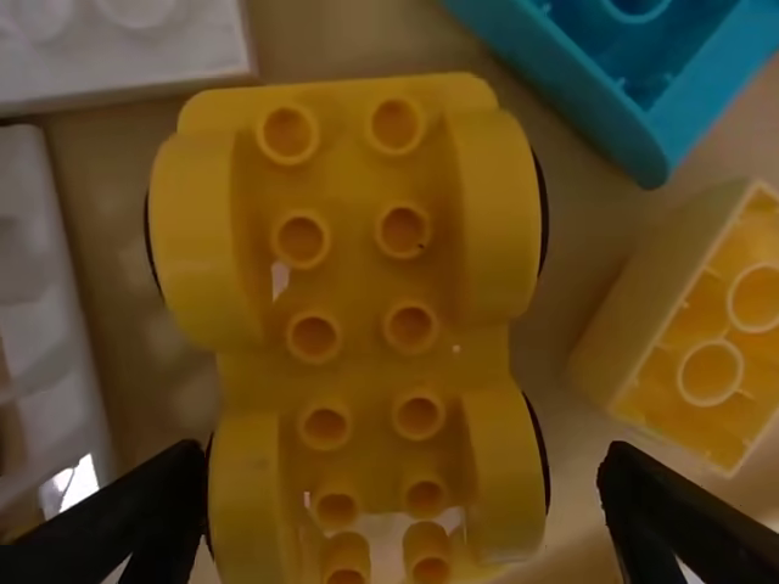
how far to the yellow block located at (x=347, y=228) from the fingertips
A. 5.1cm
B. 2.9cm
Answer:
A
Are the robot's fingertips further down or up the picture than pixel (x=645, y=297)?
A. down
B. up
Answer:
A
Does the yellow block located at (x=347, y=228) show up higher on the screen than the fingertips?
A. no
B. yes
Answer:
B
